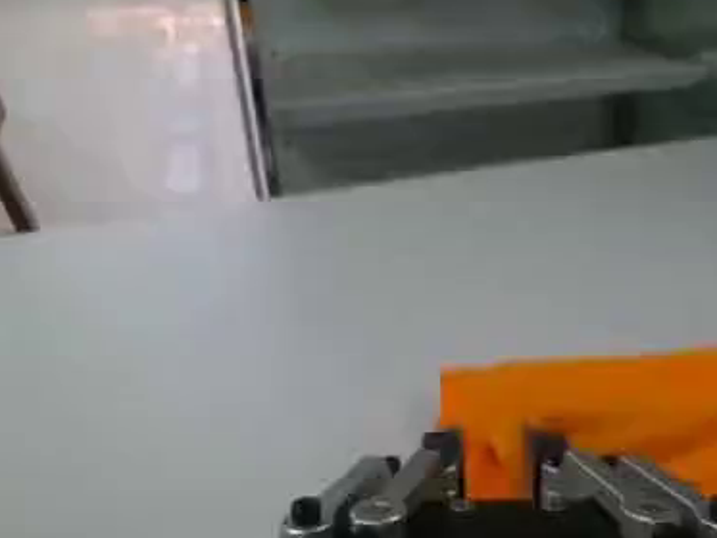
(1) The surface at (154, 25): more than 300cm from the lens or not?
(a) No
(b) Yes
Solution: a
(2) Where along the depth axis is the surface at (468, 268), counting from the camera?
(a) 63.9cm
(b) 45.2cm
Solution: b
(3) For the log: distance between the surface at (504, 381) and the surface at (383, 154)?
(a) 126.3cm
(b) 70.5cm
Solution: a
